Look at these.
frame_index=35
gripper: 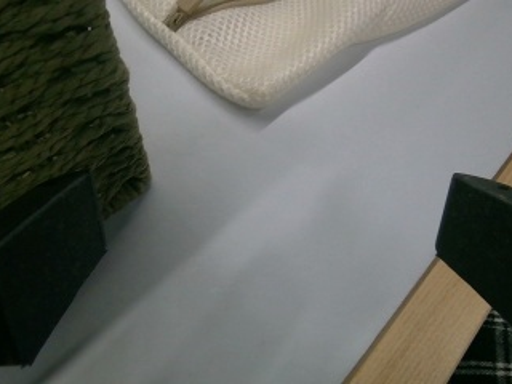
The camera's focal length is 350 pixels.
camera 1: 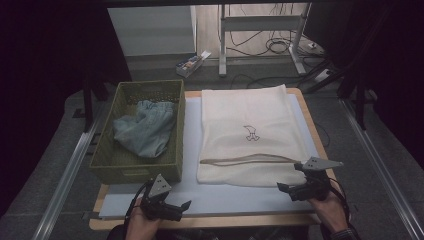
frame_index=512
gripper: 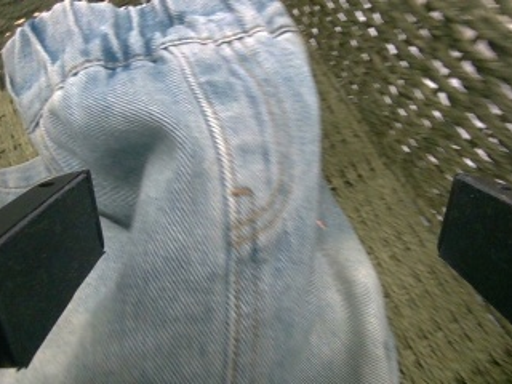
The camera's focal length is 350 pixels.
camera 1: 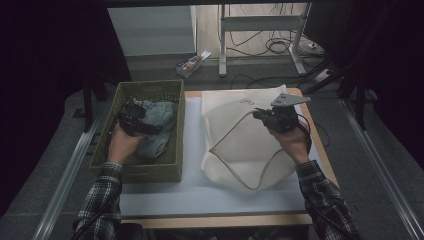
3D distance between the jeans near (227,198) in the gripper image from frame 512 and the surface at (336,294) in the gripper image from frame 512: 3.3 in
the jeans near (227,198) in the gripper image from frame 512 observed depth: 4.0 in
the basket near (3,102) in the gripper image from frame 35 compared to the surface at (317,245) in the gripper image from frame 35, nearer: the basket near (3,102) in the gripper image from frame 35
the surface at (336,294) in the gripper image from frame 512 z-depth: 6.2 in
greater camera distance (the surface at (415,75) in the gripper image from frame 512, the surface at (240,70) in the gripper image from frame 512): the surface at (415,75) in the gripper image from frame 512
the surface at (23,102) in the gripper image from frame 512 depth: 5.8 in
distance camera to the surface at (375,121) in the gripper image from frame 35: 7.1 in
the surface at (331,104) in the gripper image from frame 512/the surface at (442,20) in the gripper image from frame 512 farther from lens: the surface at (331,104) in the gripper image from frame 512
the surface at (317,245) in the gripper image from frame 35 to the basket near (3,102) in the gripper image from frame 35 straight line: 4.5 in
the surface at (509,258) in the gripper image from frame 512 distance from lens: 2.5 in
